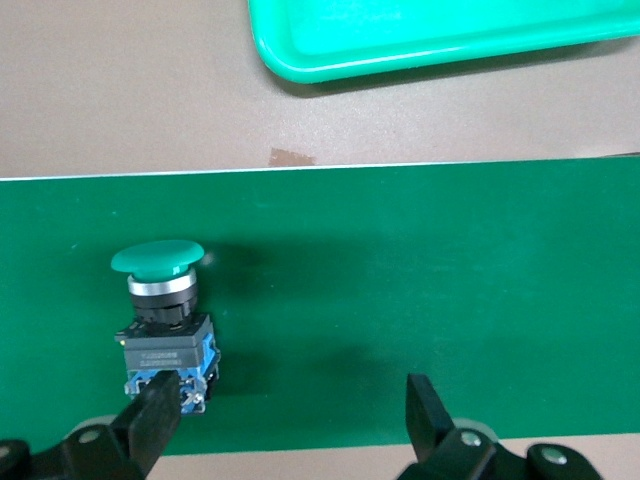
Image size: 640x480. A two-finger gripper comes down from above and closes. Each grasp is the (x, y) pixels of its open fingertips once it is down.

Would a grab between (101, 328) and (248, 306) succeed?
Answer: Yes

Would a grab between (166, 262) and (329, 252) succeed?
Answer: No

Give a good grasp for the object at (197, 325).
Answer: [[113, 323], [235, 314]]

